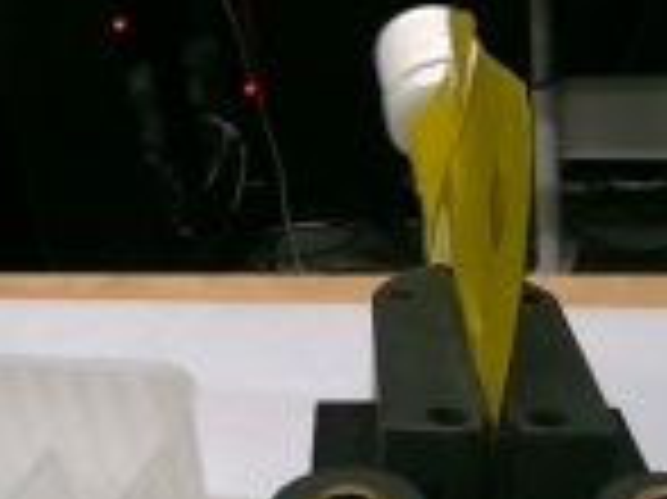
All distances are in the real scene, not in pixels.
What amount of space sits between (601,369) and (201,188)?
169.7 centimetres

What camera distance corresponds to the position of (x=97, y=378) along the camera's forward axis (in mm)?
323

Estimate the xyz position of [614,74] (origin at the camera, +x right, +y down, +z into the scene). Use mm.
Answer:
(535, -329, 1872)

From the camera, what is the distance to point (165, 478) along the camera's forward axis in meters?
0.280

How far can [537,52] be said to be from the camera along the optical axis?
5.419 feet

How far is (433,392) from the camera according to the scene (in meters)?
0.084

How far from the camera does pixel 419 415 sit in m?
0.081

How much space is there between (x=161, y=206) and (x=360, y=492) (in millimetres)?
1832

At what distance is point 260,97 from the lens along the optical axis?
2.072 m

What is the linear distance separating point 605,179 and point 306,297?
1713 millimetres

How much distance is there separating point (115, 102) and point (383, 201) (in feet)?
1.892

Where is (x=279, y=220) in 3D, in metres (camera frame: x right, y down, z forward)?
(-0.116, -0.062, 2.184)

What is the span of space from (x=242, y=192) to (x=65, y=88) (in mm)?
554

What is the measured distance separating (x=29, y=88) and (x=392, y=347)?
64.94 inches

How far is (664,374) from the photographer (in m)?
0.421

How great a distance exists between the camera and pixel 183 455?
0.291m

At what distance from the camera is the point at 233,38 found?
6.814 feet

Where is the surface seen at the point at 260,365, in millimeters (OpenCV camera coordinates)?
(-35, 57, 481)
